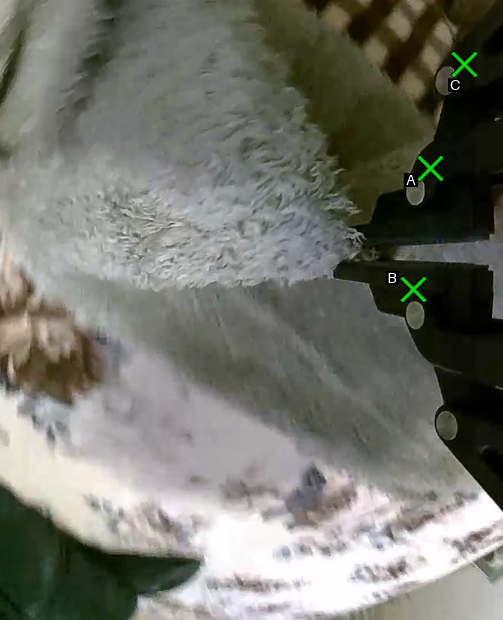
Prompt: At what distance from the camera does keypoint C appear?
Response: The camera is separated from keypoint C by 46 mm.

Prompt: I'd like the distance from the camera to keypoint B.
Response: The range from the camera to keypoint B is 74 mm.

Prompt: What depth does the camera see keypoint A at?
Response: The distance from the camera to keypoint A is 61 mm.

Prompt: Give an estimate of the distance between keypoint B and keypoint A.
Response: The Euclidean distance from keypoint B to keypoint A measures 28 mm.

